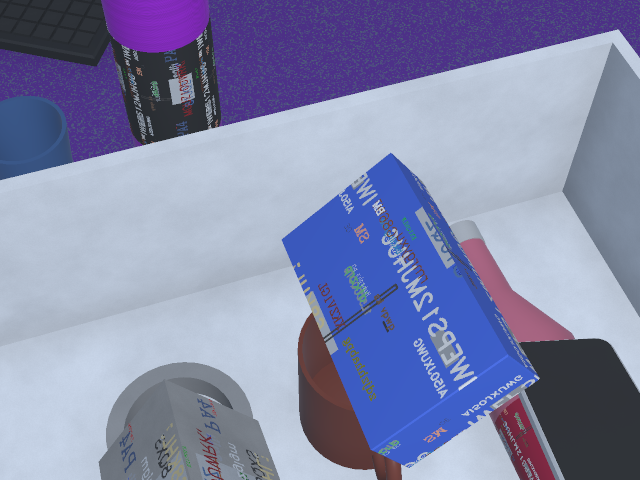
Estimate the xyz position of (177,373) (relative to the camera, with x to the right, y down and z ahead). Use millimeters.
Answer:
(-100, 94, 683)

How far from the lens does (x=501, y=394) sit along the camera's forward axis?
0.530m

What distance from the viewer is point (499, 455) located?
0.674 meters

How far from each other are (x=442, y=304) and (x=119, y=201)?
0.230m

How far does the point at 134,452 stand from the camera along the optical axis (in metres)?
0.565

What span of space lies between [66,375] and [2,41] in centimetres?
35.6

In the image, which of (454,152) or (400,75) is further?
(400,75)

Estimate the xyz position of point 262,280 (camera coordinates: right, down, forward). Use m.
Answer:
(-0.045, 0.032, 0.757)

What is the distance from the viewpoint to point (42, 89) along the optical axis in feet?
2.882

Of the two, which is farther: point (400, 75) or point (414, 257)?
point (400, 75)

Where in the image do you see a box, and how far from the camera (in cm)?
(404,314), 55.2 cm

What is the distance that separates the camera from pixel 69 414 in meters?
0.690

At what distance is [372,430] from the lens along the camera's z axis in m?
0.532

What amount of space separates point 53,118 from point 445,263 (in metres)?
0.343

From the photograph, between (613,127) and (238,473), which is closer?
(238,473)

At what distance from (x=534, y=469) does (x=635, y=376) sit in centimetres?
14.5

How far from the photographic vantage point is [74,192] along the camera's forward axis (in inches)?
24.23

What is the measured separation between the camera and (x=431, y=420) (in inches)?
20.66
